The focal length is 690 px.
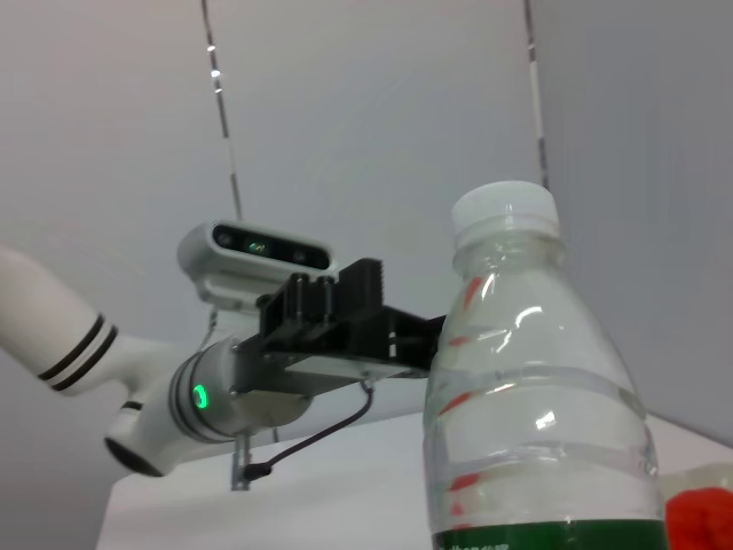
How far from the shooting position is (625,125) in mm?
760

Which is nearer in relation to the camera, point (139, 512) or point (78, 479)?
point (139, 512)

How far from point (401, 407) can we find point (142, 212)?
0.401 meters

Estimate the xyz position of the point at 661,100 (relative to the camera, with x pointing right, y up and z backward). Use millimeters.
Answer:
(288, 177, -702)

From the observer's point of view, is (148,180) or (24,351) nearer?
(24,351)

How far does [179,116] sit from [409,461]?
466 mm

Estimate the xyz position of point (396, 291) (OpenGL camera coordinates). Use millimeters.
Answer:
(29, -19, -887)

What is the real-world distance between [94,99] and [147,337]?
27.5cm

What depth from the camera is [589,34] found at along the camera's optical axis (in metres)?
0.794

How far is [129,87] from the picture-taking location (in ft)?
2.577

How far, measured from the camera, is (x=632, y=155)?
0.756 m

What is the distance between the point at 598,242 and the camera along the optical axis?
2.759ft

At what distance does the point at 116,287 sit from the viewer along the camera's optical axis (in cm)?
80.2

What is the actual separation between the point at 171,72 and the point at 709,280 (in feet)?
2.016

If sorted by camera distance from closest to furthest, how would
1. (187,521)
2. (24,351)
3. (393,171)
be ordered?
(24,351) < (187,521) < (393,171)

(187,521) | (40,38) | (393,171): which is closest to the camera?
(187,521)

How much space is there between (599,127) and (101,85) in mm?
564

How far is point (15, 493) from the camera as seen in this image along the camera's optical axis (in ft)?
2.609

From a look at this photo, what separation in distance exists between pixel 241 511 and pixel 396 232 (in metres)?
0.384

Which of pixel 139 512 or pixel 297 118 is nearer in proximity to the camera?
pixel 139 512

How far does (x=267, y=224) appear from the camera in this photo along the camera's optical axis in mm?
838

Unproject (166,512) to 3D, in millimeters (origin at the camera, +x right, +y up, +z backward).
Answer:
(-204, -233, -689)

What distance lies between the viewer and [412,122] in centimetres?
86.9
